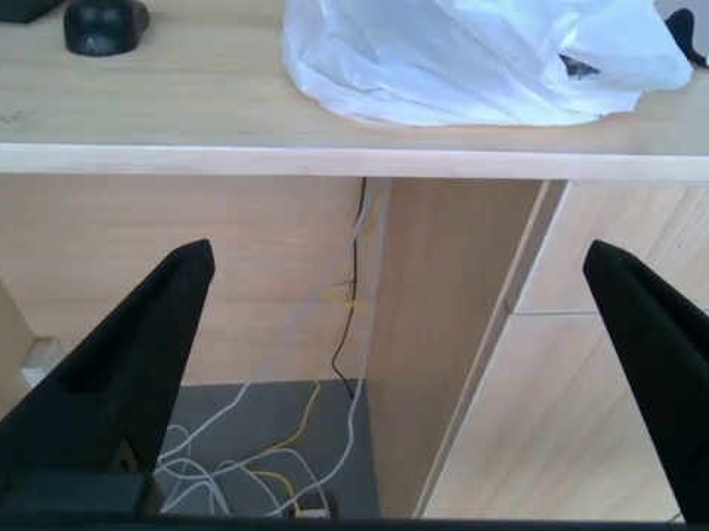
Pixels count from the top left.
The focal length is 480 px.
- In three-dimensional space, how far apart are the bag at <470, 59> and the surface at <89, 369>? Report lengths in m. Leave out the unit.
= 0.266
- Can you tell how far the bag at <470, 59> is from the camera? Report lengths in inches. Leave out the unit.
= 11.0
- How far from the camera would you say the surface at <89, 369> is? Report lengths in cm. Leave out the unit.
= 8.4
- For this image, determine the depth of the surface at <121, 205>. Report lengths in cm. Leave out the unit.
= 80.8
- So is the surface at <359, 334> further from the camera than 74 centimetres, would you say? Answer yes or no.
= Yes.
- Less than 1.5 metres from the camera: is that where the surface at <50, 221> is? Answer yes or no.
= Yes.
